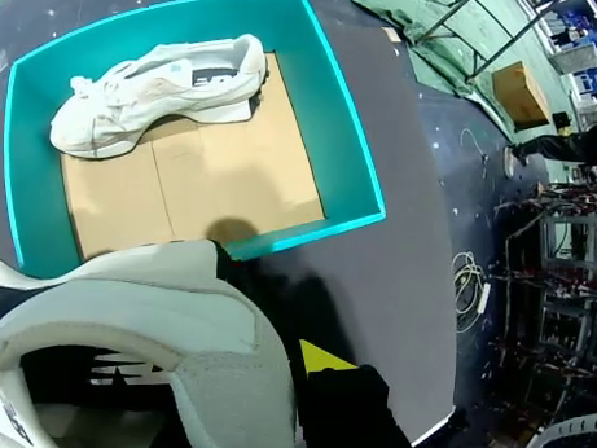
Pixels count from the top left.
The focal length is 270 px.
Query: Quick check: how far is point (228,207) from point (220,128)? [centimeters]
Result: Around 11.3 centimeters.
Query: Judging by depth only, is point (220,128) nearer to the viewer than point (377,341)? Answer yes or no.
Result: yes
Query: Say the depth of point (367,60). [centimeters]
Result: Maybe 45.2 centimeters.
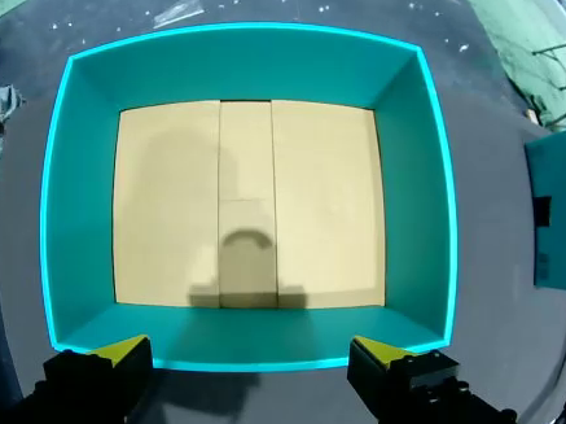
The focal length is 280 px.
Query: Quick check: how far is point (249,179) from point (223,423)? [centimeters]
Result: Around 33.9 centimeters.
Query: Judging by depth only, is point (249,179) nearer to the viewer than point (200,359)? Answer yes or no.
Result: no
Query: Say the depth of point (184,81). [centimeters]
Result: Maybe 28.3 centimeters.
